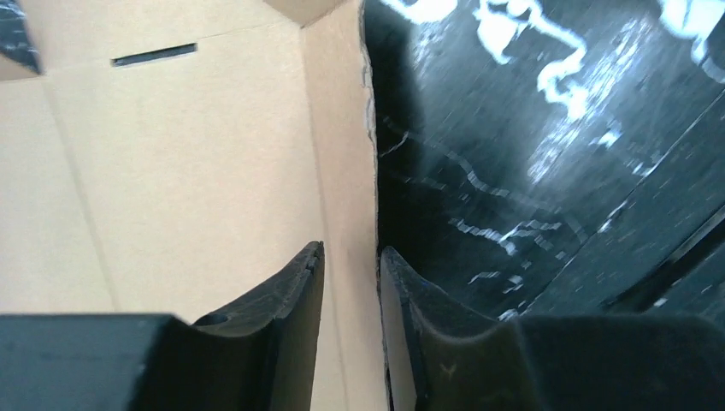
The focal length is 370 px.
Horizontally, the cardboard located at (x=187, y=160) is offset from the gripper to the left.
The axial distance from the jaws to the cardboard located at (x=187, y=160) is seven centimetres.
